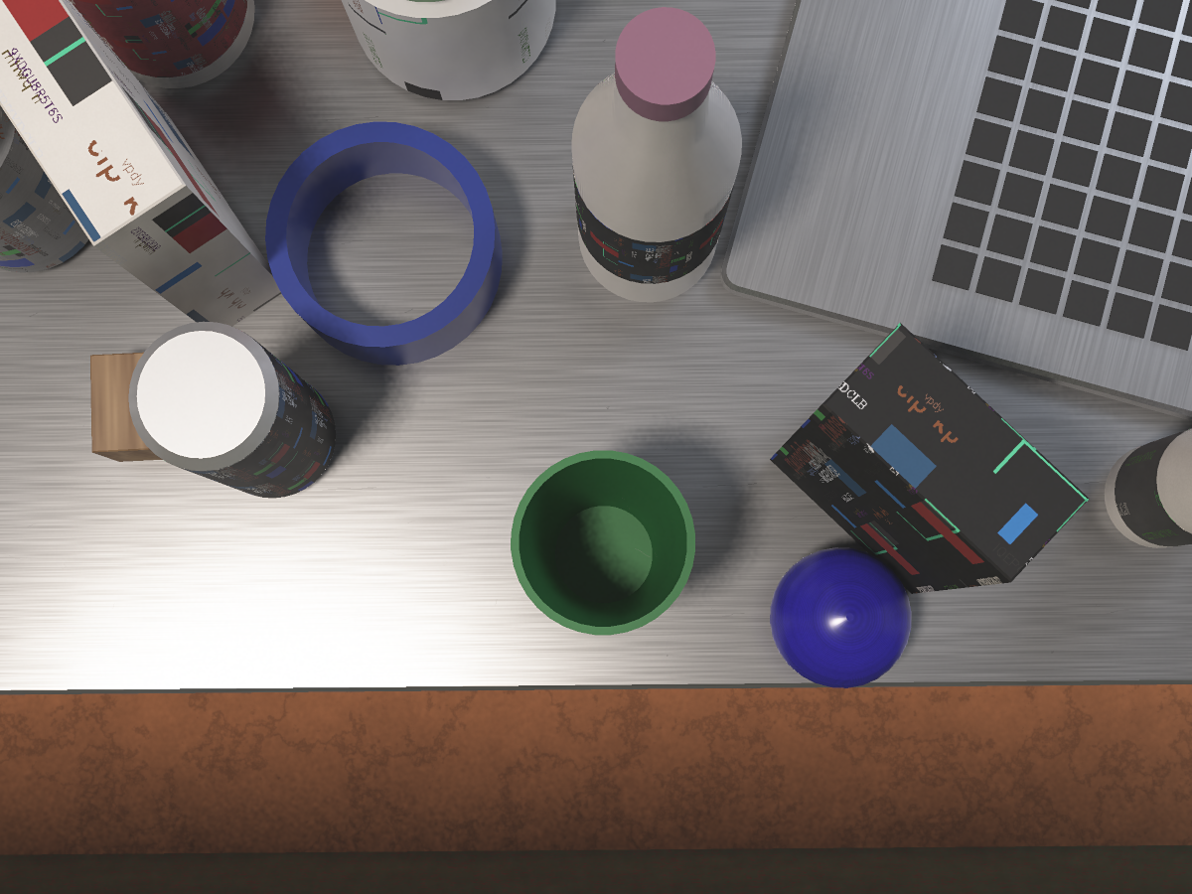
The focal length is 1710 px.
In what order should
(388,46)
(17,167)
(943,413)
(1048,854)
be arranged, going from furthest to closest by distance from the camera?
1. (1048,854)
2. (388,46)
3. (17,167)
4. (943,413)

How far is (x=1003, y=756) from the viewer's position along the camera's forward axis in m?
1.548

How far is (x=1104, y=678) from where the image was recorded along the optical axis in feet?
2.350

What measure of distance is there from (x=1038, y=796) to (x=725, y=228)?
0.968 m

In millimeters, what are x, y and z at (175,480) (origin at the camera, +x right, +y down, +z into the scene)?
(-179, 14, 728)

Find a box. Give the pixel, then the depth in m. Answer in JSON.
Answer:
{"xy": [125, 165], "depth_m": 0.561}

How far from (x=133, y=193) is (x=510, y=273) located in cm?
21.0

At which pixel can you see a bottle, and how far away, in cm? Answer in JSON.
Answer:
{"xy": [655, 160], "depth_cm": 56.1}

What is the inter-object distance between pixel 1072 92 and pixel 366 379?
0.326 meters

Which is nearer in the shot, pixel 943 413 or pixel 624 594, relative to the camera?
pixel 943 413

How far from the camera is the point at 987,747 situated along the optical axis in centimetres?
154.9

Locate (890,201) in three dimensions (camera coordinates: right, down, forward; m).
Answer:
(0.125, -0.105, 0.726)

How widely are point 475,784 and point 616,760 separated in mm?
130

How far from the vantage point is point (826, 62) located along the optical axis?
0.733m

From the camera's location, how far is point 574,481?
0.653 meters

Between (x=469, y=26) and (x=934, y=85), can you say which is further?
(x=934, y=85)

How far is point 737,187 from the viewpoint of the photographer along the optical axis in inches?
29.12

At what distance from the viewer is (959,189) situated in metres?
0.726

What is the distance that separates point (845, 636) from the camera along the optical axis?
0.663 metres
